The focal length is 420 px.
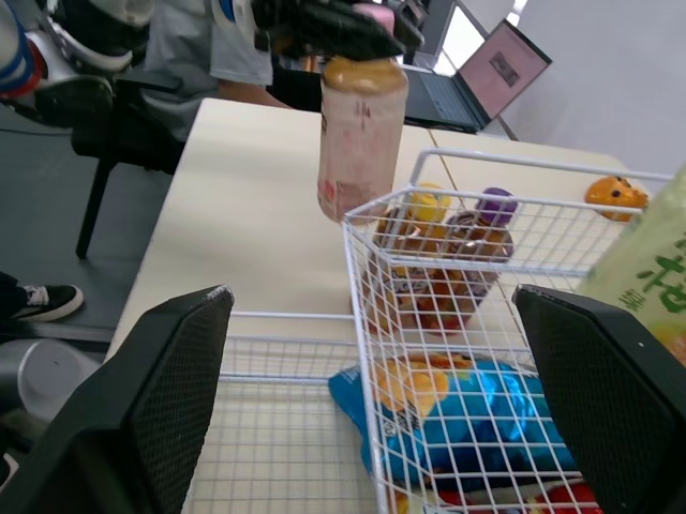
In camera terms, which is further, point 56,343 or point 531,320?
point 56,343

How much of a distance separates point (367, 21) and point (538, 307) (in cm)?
24.0

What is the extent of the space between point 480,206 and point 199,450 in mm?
311

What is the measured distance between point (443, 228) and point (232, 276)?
8.62 inches

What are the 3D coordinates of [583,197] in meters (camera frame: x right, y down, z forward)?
(0.398, -0.104, 0.691)

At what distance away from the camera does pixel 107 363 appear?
0.212ft

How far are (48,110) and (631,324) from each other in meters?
0.453

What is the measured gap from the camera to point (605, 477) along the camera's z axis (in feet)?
0.233

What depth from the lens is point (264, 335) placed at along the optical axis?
0.388 meters

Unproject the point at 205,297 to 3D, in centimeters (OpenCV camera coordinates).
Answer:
(-3.0, 0.8, 8.9)

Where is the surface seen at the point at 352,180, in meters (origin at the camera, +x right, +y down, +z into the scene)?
(0.006, -0.061, 0.320)

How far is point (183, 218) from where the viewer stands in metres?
0.483

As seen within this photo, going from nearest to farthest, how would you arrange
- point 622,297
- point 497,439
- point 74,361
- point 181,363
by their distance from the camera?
point 181,363 < point 622,297 < point 497,439 < point 74,361

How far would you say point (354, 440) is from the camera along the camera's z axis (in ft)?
1.105

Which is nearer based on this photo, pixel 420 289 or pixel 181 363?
pixel 181 363

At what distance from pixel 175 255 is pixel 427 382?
0.966 feet

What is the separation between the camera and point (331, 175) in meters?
0.323

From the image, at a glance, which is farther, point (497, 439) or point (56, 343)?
point (56, 343)

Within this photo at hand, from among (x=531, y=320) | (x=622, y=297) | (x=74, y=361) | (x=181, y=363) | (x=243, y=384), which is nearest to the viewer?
(x=181, y=363)

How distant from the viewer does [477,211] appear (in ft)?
1.144

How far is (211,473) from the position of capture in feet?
0.979

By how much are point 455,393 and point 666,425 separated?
0.225 meters

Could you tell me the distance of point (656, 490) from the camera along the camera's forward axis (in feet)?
0.203
